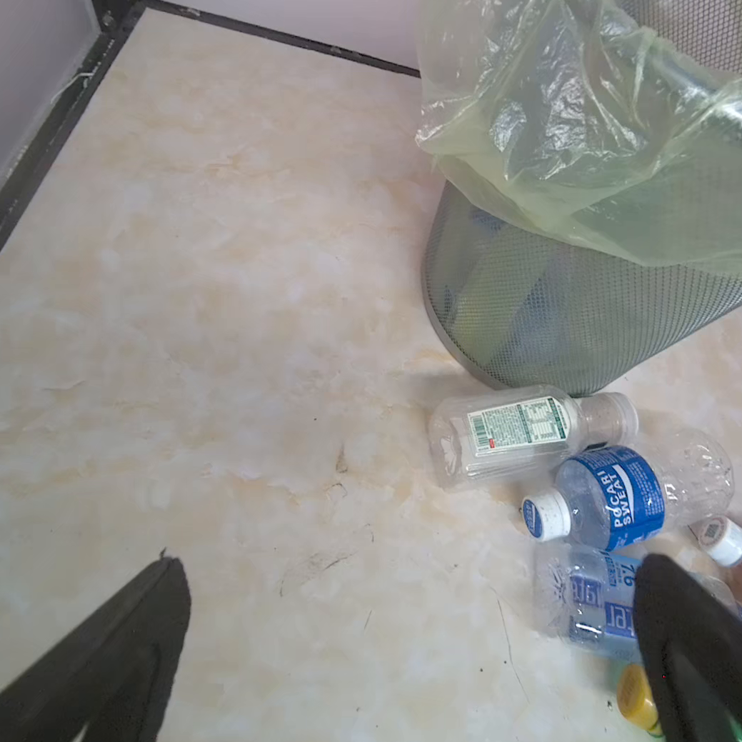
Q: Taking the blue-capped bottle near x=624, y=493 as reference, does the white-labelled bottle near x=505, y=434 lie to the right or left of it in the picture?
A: Left.
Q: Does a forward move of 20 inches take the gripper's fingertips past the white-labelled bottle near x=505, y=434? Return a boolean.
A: True
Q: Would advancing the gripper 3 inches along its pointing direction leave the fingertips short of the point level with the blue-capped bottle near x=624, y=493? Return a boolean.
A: True
